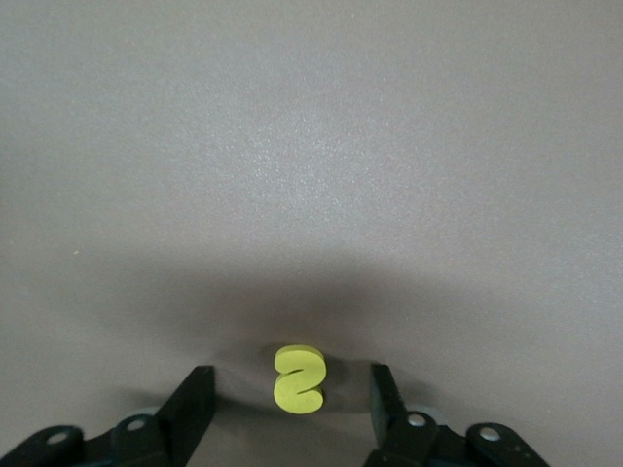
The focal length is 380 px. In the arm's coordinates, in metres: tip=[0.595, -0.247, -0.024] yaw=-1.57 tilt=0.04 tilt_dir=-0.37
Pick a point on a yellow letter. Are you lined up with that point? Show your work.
Yellow letter: at (302, 367)
Where the gripper would land: (290, 380)
Gap right in the picture ≈ 0.006 m
Gap up in the picture ≈ 0.014 m
Picture right, in the arm's axes = (cos(yaw), sin(yaw)) = (cos(-1.57), sin(-1.57)) = (0.001, -1.000)
Picture up, in the arm's axes = (-sin(yaw), cos(yaw)) = (1.000, 0.001)
Move = gap right · picture right + gap up · picture up = 0.006 · (0.001, -1.000) + 0.014 · (1.000, 0.001) = (0.014, -0.006) m
New position = tip + move = (0.595, -0.247) + (0.014, -0.006) = (0.609, -0.253) m
Distance to move = √(0.014² + (-0.006)²) = 0.015 m
Lined up (within 0.02 m)? 0.015 < 0.02, so yes
